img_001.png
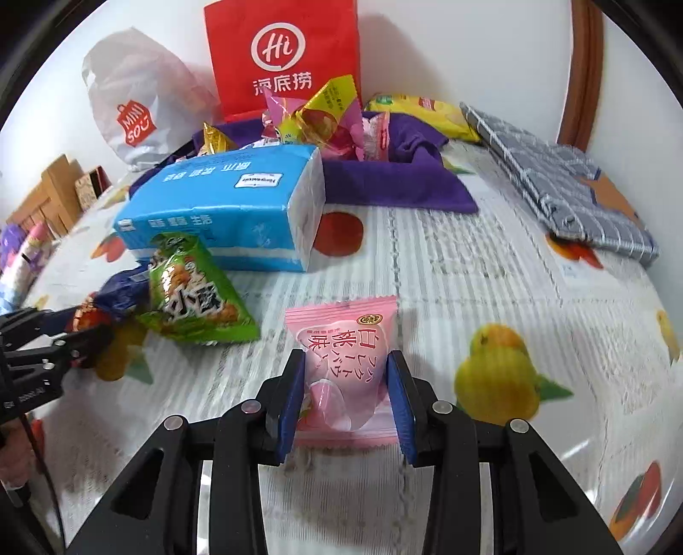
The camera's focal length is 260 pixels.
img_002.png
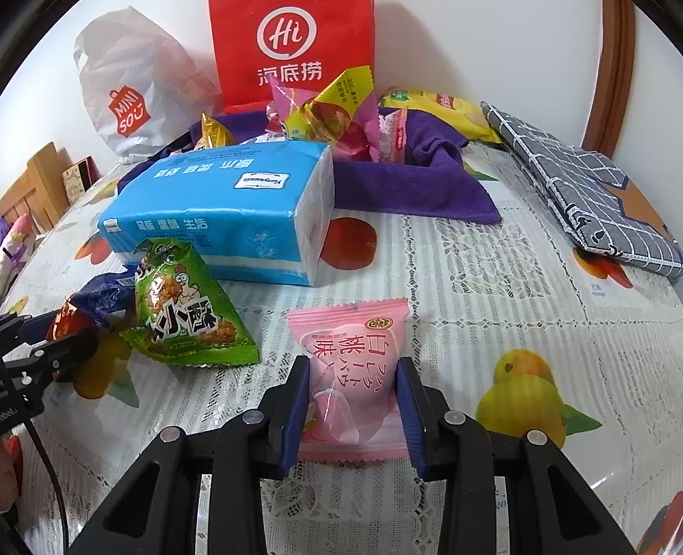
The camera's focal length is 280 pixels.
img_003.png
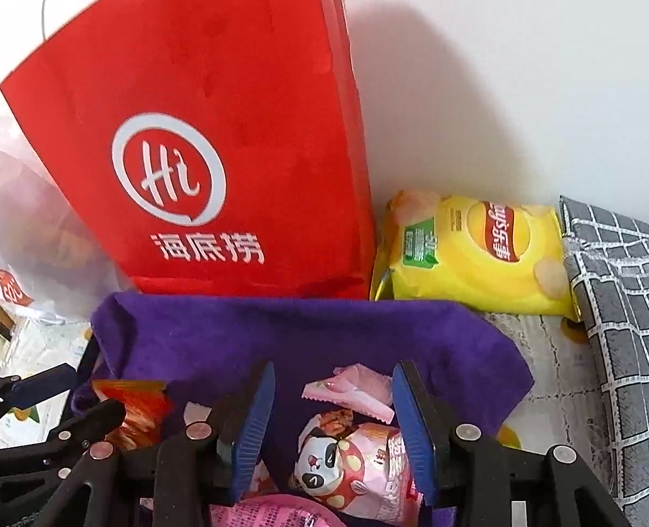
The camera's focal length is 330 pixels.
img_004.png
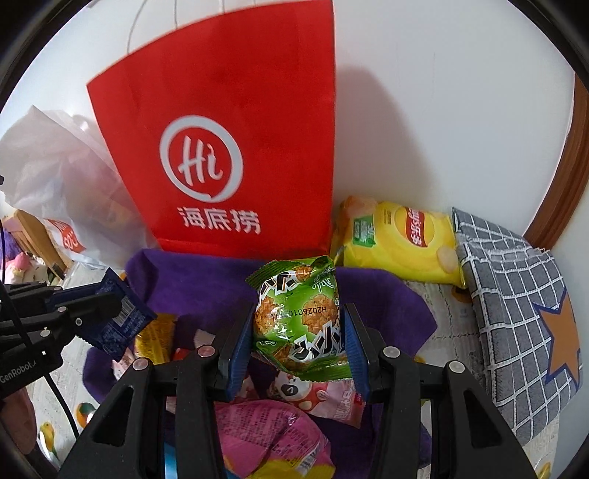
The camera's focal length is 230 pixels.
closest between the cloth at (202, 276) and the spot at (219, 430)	The spot at (219, 430)
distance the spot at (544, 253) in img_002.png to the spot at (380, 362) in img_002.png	7 inches
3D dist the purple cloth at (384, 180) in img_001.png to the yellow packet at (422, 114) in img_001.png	9 inches
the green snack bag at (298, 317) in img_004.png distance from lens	4 inches
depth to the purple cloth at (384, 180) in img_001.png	8 inches
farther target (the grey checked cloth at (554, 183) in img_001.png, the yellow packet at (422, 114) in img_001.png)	The yellow packet
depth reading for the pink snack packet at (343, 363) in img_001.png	4 inches
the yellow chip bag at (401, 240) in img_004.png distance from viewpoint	10 inches
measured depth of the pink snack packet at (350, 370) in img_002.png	4 inches
